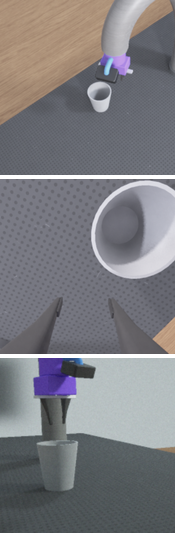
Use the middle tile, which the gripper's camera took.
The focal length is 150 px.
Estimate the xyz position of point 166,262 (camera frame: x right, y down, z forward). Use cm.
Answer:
(7.1, -0.3, 13.4)

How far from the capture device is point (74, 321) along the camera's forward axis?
0.269 metres

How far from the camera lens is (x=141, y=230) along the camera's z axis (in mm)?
195

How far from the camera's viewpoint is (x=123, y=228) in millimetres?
206

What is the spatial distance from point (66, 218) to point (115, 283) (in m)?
0.125

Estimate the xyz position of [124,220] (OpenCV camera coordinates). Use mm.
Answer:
(51, -63, 203)

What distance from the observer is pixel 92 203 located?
199mm

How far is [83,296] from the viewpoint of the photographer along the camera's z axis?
0.822 feet

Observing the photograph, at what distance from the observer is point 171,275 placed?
9.22 inches

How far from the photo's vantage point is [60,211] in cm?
20.4

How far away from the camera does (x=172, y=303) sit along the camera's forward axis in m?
0.252

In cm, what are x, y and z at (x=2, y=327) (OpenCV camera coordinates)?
(-16.1, 11.5, 27.7)

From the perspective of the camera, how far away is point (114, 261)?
156 millimetres
